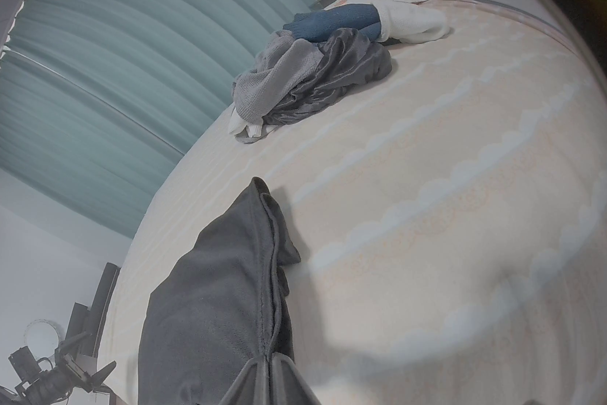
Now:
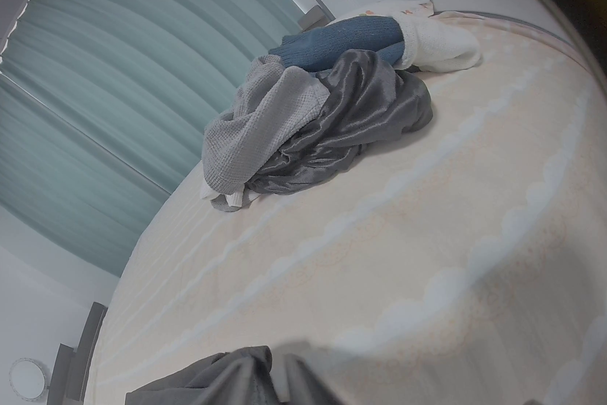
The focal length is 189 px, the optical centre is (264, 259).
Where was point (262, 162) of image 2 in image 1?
[277, 100]
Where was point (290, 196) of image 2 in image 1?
[296, 124]
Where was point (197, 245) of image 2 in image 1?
[223, 170]
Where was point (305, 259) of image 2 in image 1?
[303, 149]
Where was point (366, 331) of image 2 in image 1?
[335, 167]
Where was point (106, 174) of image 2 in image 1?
[121, 136]
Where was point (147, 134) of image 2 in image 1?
[161, 96]
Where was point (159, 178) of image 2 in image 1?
[173, 139]
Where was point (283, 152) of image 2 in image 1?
[292, 93]
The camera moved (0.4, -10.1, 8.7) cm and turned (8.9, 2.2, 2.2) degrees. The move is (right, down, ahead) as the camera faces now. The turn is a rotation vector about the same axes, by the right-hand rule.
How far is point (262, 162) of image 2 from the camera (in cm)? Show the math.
In image 1: (277, 100)
Lens distortion: too large to triangulate
Estimated depth ≈ 18.3 cm
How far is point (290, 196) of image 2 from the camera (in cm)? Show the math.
In image 1: (296, 124)
Lens distortion: too large to triangulate
Estimated depth ≈ 19.5 cm
